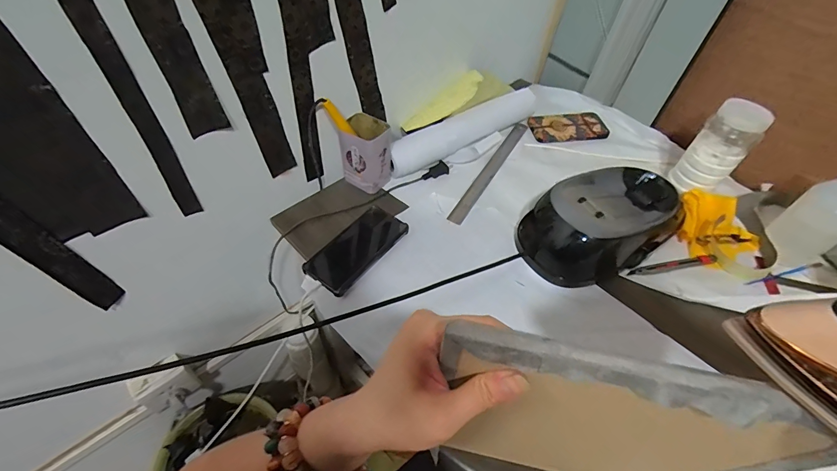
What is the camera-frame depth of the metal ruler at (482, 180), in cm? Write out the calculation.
Edges: (523, 122), (452, 223)
Actual size across the line of sight: about 23.7 cm
Size in the image = sqrt((523 - 452)^2 + (223 - 122)^2) = 123 px
Focal length: about 390 px
Depth = focal length * actual size / size in the image = 390 * 23.7 / 123 = 75.1 cm
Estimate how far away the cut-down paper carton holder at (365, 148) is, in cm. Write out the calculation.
Edges: (361, 112), (371, 193)
Actual size across the line of sight: about 14.1 cm
Size in the image = sqrt((371 - 361)^2 + (193 - 112)^2) = 82 px
Depth = focal length * actual size / size in the image = 390 * 14.1 / 82 = 67.1 cm
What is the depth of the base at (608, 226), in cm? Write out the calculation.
Edges: (522, 257), (677, 189)
Actual size across the line of sight: about 26.9 cm
Size in the image = sqrt((677 - 522)^2 + (257 - 189)^2) = 169 px
Depth = focal length * actual size / size in the image = 390 * 26.9 / 169 = 62.1 cm
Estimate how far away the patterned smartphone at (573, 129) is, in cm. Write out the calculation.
Edges: (530, 130), (604, 124)
Actual size across the line of sight: about 16.1 cm
Size in the image = sqrt((604 - 530)^2 + (130 - 124)^2) = 74 px
Depth = focal length * actual size / size in the image = 390 * 16.1 / 74 = 84.9 cm
